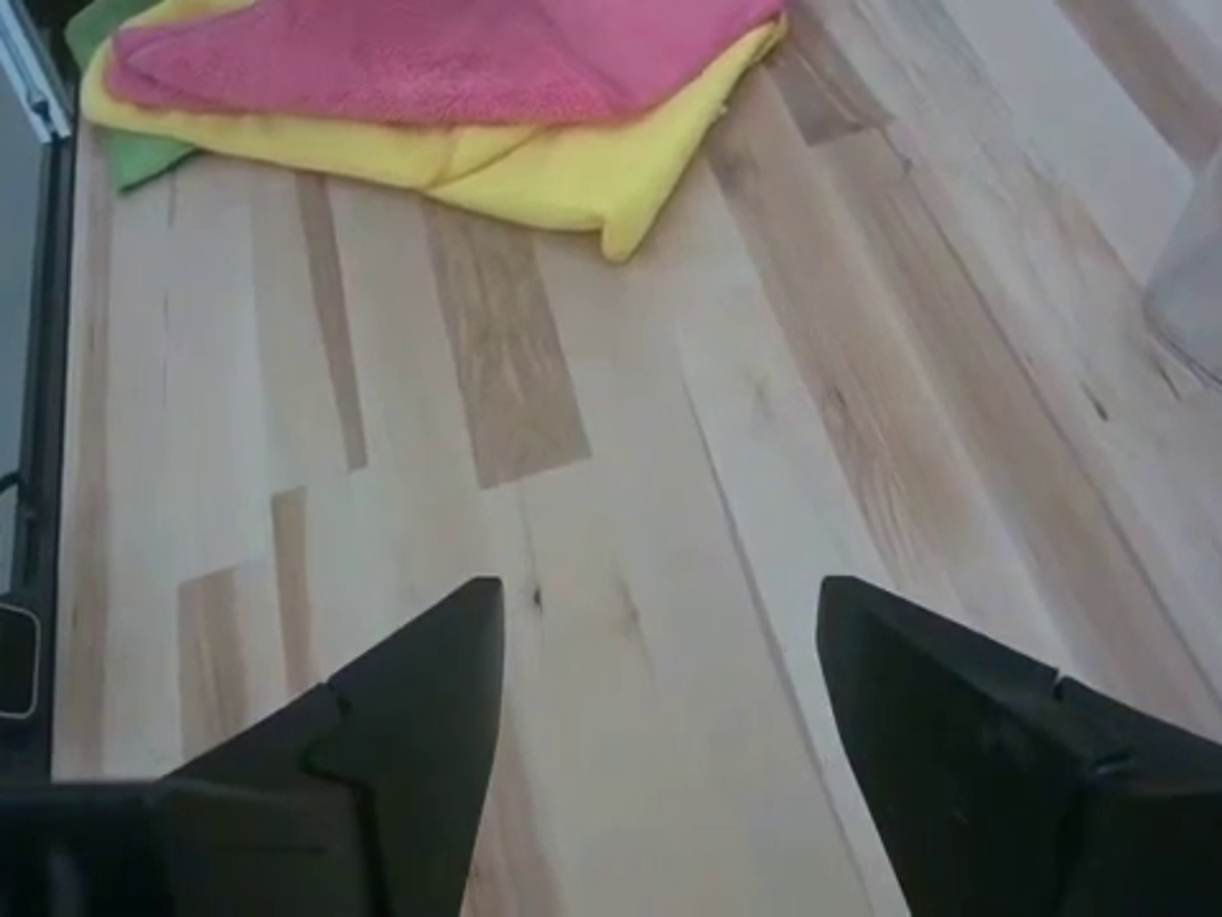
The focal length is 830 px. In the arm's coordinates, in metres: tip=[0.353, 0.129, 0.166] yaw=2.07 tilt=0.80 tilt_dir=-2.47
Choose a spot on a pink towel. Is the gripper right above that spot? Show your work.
Pink towel: pixel (408, 62)
Going straight down, the gripper lands at: (710, 745)
Gap right in the image ≈ -0.125 m
Gap up in the image ≈ 0.308 m
Image right, in the arm's axes = (cos(yaw), sin(yaw)) = (cos(2.07), sin(2.07)) = (-0.479, 0.878)
Image up, in the arm's axes = (-sin(yaw), cos(yaw)) = (-0.878, -0.479)
Move = gap right × image right + gap up × image up = -0.125 × (-0.479, 0.878) + 0.308 × (-0.878, -0.479) = (-0.211, -0.257) m
New position = tip + move = (0.353, 0.129) + (-0.211, -0.257) = (0.142, -0.128) m
Distance to move = √((-0.211)² + (-0.257)²) = 0.333 m
Lined up (within 0.02 m)? 0.333 ≥ 0.02, so no
